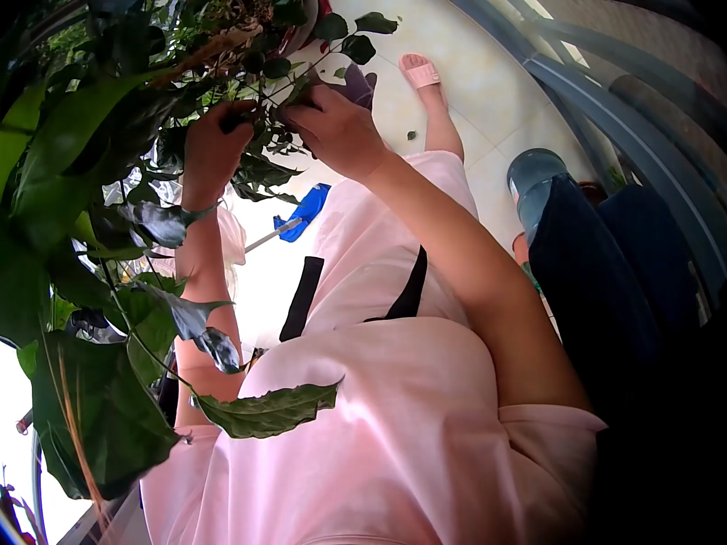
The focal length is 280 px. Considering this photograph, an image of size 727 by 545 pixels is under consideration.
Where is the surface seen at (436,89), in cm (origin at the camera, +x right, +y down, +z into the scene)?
(22.0, -54.7, 68.3)

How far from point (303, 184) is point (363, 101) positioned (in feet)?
2.88

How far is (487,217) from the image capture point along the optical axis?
1067mm

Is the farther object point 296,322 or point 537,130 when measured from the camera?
point 537,130

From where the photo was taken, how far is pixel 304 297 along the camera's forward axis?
1.335 ft

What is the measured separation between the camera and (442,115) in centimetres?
63.3

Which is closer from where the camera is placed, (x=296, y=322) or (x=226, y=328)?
(x=226, y=328)

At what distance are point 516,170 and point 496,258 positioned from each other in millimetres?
848

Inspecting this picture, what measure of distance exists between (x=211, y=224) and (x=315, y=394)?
19.2 cm

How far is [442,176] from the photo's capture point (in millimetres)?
492

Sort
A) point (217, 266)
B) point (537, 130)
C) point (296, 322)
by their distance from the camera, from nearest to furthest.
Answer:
point (217, 266) < point (296, 322) < point (537, 130)

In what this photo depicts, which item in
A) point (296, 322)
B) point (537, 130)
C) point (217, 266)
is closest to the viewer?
point (217, 266)

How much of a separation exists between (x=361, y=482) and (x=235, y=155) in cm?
29.4

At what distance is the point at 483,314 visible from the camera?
261 mm

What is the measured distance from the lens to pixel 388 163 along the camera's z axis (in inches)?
11.43

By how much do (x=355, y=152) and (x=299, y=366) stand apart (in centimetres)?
21.0

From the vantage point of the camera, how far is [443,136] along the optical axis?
0.61 metres

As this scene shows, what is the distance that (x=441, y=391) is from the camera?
0.517 ft

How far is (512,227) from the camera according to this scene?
1.05 meters

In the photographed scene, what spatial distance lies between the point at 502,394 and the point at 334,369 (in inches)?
5.39

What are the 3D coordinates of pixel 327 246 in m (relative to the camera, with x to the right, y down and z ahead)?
(-0.066, -0.049, 0.515)

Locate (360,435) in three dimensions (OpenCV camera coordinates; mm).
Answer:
(-1, 104, 156)
